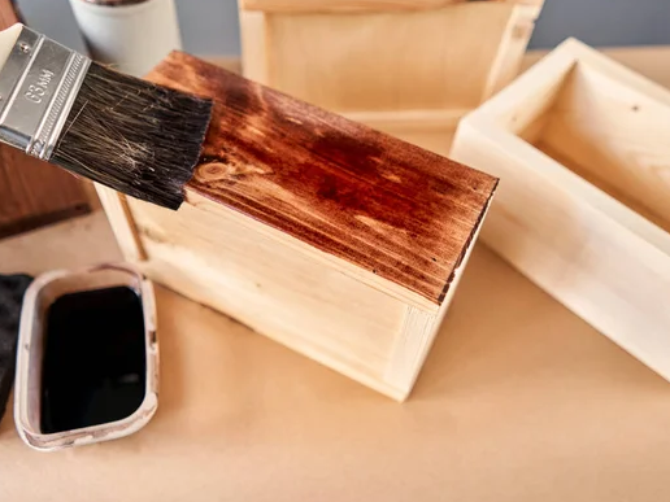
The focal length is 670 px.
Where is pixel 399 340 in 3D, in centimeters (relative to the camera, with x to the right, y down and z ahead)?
(5, 7, 50)

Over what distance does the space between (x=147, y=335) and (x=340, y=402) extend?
174 millimetres

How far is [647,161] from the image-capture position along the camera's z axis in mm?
638

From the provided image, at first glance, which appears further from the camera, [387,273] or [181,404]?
[181,404]

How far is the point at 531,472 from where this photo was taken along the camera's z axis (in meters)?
0.55

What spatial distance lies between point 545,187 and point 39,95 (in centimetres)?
39

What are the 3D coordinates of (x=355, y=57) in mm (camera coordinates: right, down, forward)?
(20, -189, 656)

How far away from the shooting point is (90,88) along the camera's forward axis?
481 mm

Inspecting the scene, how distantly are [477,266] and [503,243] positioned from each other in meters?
0.03

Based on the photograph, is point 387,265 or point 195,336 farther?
point 195,336

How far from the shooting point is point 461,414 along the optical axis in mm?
574

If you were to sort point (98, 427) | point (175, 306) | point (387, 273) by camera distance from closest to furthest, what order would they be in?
1. point (387, 273)
2. point (98, 427)
3. point (175, 306)

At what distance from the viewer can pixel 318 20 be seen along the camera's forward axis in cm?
61

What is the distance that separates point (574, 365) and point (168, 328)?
37cm

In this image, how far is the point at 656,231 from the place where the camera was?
0.51 m

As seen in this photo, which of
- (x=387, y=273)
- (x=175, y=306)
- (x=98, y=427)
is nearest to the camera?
(x=387, y=273)

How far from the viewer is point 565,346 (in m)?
0.61

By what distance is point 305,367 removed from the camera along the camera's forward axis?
23.5 inches

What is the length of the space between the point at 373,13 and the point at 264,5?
10cm

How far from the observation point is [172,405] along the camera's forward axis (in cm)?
57

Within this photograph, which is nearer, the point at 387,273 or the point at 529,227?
the point at 387,273

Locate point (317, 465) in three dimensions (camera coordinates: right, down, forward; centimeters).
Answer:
(-1, 17, 55)

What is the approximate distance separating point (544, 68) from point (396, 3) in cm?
15
